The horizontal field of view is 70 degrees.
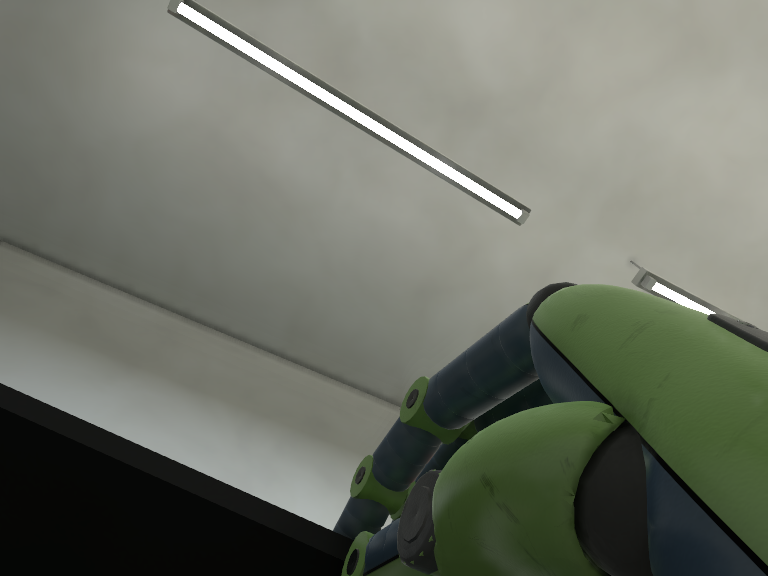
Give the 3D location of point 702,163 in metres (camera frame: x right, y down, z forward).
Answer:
(1.141, -0.446, 1.977)

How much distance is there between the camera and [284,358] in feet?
7.34

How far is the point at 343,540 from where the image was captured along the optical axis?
0.17 metres

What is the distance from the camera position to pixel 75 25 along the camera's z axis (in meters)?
1.77

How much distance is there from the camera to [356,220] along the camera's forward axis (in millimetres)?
2030

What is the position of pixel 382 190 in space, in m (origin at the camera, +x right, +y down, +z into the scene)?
(-0.005, -0.352, 1.990)

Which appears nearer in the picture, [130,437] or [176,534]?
[176,534]

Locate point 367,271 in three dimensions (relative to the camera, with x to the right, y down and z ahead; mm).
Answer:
(-63, -63, 2105)

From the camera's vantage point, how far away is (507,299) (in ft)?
7.09

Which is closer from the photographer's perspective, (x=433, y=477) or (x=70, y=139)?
(x=433, y=477)

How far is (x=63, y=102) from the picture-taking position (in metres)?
1.86

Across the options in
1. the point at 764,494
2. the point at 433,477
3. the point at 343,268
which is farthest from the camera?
the point at 343,268

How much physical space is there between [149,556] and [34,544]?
0.135ft

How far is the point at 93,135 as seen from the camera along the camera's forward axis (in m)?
1.90

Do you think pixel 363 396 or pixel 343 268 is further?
pixel 363 396

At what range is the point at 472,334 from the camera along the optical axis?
221.5 cm

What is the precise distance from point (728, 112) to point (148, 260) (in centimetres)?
214.4

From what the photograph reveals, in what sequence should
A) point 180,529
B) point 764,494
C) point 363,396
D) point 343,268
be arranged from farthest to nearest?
point 363,396 → point 343,268 → point 180,529 → point 764,494

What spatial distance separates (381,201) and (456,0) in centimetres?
69.4

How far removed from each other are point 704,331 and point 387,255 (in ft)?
6.58

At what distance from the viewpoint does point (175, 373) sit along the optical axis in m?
1.84

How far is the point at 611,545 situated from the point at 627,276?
7.407 ft

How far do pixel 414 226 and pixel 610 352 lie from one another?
6.464ft
